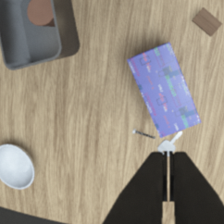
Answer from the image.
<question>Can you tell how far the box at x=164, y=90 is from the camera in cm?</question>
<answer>34.2 cm, roughly.</answer>
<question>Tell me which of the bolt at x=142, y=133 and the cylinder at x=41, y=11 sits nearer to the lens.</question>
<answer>The cylinder, it seems.</answer>
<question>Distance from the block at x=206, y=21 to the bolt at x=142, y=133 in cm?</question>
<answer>Straight line: 20.4 cm.</answer>
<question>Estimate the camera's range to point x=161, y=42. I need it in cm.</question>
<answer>About 40.8 cm from the camera.</answer>
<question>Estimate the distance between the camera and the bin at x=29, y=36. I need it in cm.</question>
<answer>Roughly 44.3 cm.</answer>
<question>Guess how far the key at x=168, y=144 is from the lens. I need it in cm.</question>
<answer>Its depth is about 44.5 cm.</answer>
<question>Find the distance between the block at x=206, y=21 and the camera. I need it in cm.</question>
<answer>It's roughly 37.4 cm from the lens.</answer>
